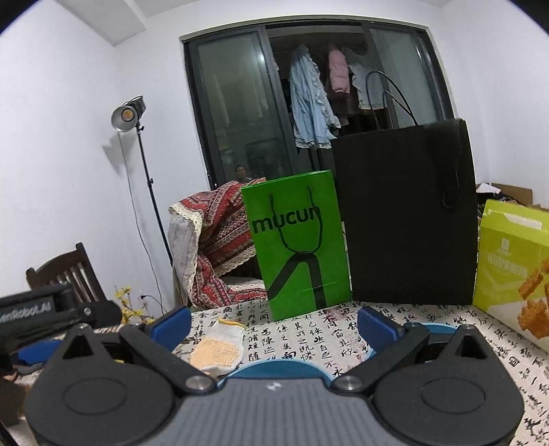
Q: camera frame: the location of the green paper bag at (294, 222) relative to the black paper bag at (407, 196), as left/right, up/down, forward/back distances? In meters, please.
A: 0.191 m left, then 0.042 m down, then 0.078 m forward
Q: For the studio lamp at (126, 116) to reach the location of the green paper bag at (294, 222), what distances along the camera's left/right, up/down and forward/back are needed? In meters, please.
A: 1.001 m right, then 0.805 m down, then 0.826 m back
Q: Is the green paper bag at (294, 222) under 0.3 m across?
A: yes
